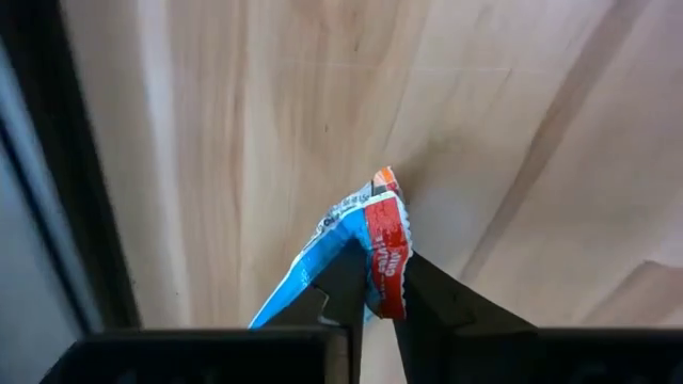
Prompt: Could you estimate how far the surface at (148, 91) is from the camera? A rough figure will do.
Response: about 10 centimeters

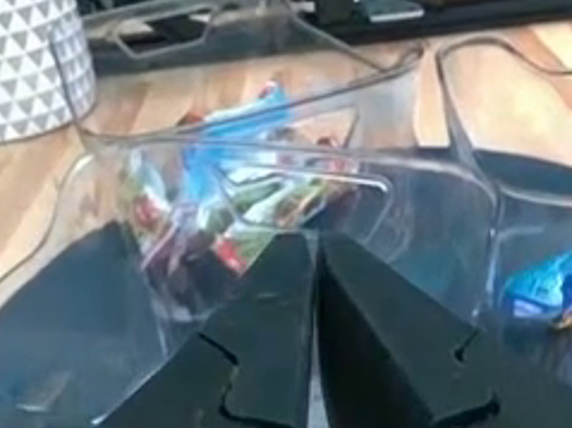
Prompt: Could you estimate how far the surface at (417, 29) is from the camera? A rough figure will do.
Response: about 73 centimeters

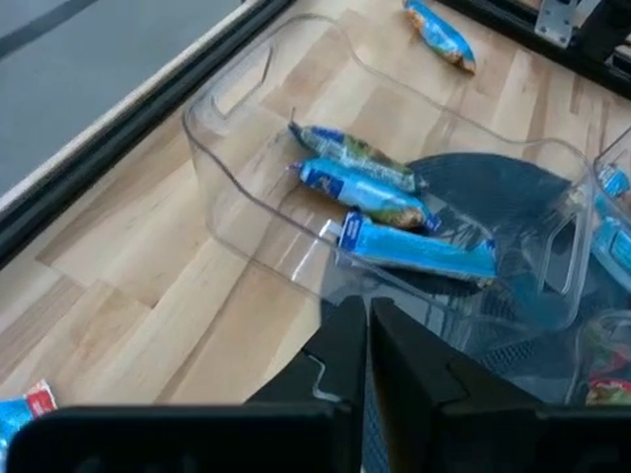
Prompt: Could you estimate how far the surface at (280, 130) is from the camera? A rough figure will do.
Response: about 40 centimeters

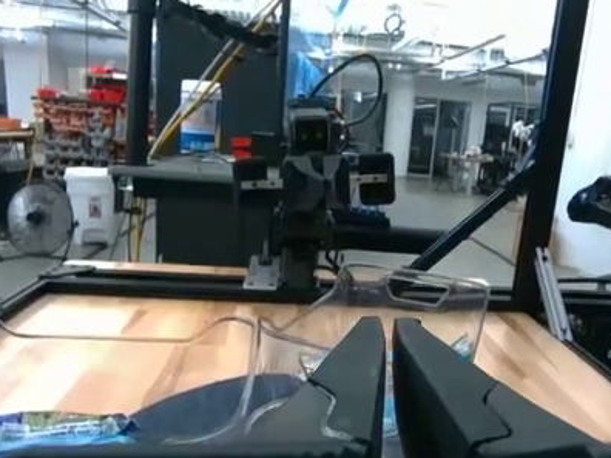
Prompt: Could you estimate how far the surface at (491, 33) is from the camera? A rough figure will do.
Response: about 366 centimeters

